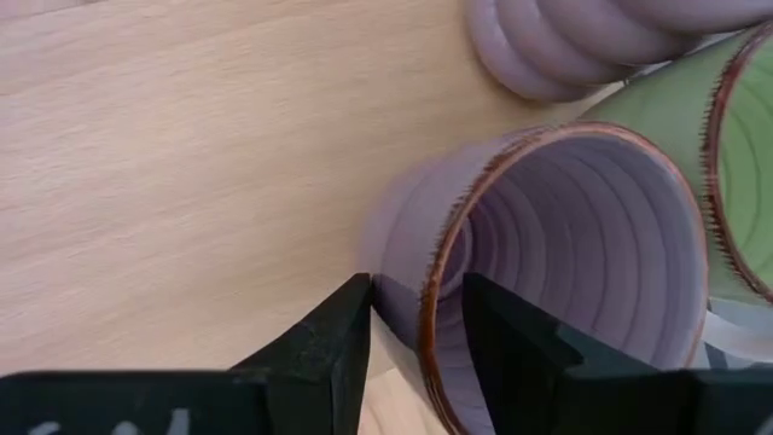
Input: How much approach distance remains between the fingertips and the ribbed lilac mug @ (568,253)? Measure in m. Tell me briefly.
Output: About 0.026 meters.
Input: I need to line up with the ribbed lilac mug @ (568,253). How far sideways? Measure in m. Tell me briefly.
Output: Maybe 0.052 meters to the right.
